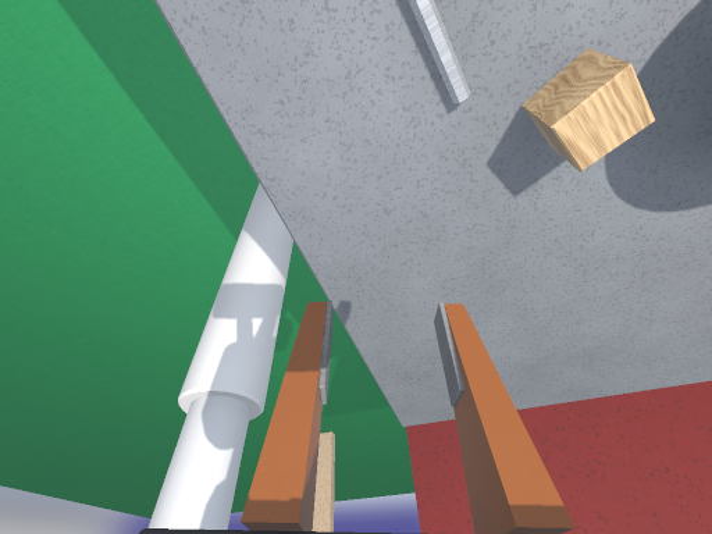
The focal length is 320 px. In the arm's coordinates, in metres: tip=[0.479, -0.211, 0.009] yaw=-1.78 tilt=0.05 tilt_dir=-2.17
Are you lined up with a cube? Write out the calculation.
Cube: pixel (590, 107)
Where the gripper would land: (367, 175)
Error right in the picture ≈ 0.089 m
Error up in the picture ≈ 0.048 m
Picture right, in the arm's axes = (cos(yaw), sin(yaw)) = (cos(-1.78), sin(-1.78)) = (-0.208, -0.978)
Picture up, in the arm's axes = (-sin(yaw), cos(yaw)) = (0.978, -0.208)
Move = error right * picture right + error up * picture up = 0.089 * (-0.208, -0.978) + 0.048 * (0.978, -0.208) = (0.028, -0.097) m
New position = tip + move = (0.479, -0.211) + (0.028, -0.097) = (0.507, -0.308) m
Length of the move = sqrt(0.028^2 + (-0.097)^2) = 0.101 m
Lined up (within 0.02 m)? 0.101 >= 0.02, so no
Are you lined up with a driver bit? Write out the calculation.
Driver bit: pixel (441, 49)
Where the gripper would land: (367, 175)
Error right in the picture ≈ 0.028 m
Error up in the picture ≈ 0.063 m
Picture right, in the arm's axes = (cos(yaw), sin(yaw)) = (cos(-1.78), sin(-1.78)) = (-0.208, -0.978)
Picture up, in the arm's axes = (-sin(yaw), cos(yaw)) = (0.978, -0.208)
Move = error right * picture right + error up * picture up = 0.028 * (-0.208, -0.978) + 0.063 * (0.978, -0.208) = (0.056, -0.040) m
New position = tip + move = (0.479, -0.211) + (0.056, -0.040) = (0.535, -0.251) m
Length of the move = sqrt(0.056^2 + (-0.040)^2) = 0.069 m
Lined up (within 0.02 m)? 0.069 >= 0.02, so no
